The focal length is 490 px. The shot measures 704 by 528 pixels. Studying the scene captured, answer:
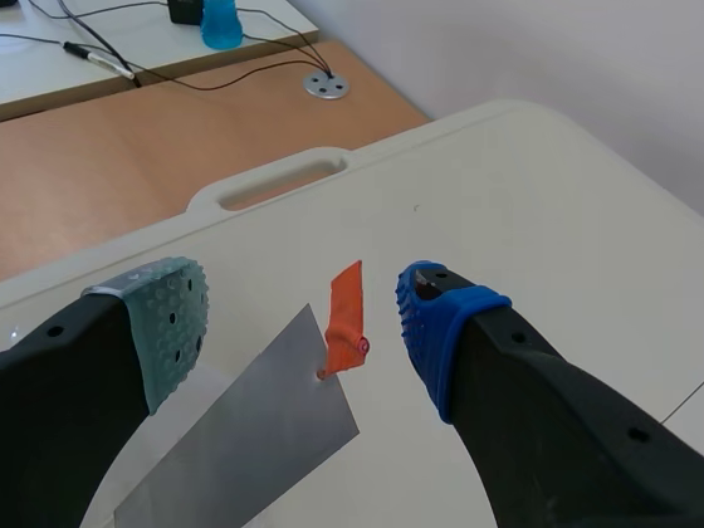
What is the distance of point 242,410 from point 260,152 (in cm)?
57.4

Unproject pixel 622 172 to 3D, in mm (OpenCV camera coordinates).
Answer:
(225, -76, 408)

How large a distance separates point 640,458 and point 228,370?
0.229 metres

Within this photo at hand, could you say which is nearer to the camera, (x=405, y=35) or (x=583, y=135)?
(x=583, y=135)

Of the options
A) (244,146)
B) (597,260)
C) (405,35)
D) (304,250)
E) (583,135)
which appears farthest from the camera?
(405,35)

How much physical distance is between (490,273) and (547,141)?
0.163 meters

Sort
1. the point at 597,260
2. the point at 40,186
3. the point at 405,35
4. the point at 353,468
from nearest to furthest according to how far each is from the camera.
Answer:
the point at 353,468 < the point at 597,260 < the point at 40,186 < the point at 405,35

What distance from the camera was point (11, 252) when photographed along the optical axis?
54.4cm

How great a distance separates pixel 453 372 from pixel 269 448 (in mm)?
64

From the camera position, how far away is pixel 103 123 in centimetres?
68.4

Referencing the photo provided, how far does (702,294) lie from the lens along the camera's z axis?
1.099ft

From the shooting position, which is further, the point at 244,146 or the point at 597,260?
the point at 244,146

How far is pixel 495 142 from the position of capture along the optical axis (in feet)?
1.341

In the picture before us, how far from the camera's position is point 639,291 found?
13.05 inches

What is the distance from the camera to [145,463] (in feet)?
0.765

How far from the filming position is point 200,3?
2.678 ft

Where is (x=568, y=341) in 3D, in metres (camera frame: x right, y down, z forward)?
(0.133, 0.047, 0.301)

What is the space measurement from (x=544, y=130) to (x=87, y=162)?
55.5cm

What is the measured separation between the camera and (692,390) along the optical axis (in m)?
0.289

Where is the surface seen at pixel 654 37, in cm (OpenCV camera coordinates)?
(29.9, -22.5, 48.3)

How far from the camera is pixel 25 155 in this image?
2.071ft

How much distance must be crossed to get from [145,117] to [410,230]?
0.529 meters

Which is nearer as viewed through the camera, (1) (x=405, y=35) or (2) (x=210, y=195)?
(2) (x=210, y=195)
